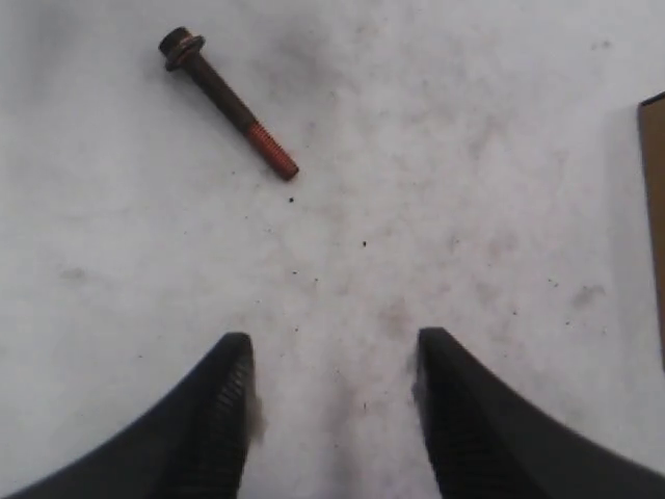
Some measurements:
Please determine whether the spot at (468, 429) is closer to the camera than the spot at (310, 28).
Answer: Yes
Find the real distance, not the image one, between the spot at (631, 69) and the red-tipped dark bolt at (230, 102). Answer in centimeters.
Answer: 23.5
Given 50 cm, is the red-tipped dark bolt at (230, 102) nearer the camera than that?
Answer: Yes
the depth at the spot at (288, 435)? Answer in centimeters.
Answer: 21.3
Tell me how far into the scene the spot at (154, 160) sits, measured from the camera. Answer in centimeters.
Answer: 21.3
